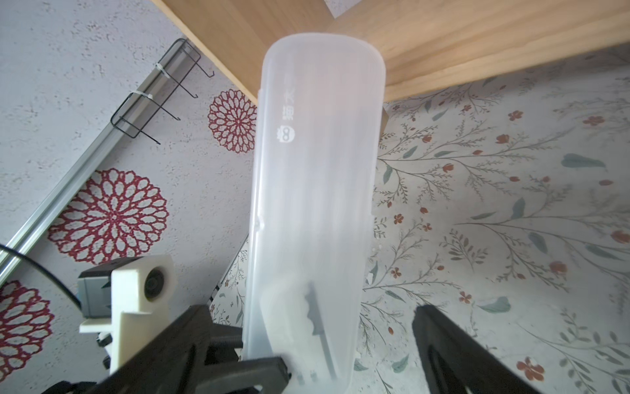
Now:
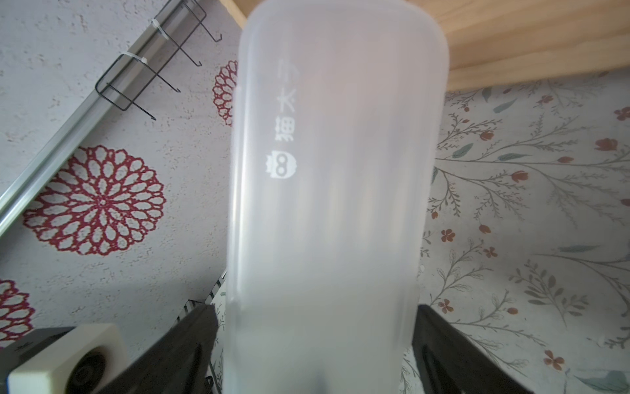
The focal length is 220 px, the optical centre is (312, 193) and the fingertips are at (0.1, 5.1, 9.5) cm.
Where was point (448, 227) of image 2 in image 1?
[398, 212]
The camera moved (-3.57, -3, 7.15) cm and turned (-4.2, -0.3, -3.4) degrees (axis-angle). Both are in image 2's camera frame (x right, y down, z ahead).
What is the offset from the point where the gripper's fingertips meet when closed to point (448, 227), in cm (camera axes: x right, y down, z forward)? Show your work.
Match in image 1: (398, 212)
Lens distortion: small
Without the rotation = (398, 212) rotated by (4.2, 0.3, 3.4) degrees = (398, 201)
Parallax in x = 398 - 448 = -50 px
Pixels from centre = 398 - 312 = 86 px
Depth = (focal length × move right - pixels from centre × move ahead) / parallax = (220 × (-3.57) - 86 × 7.15) / (-50) = (-785.4 - 614.9) / (-50) = -1400.3 / (-50) = 28.0 cm
Right of the camera ≈ 17.3 cm
Down from the camera ≈ 4.1 cm
Offset = (right, down, depth) - fingertips = (17.3, 4.1, 28.0) - (0.1, 5.1, 9.5) = (17.2, -1.0, 18.5) cm
Would closing now pinch that exact spot? no
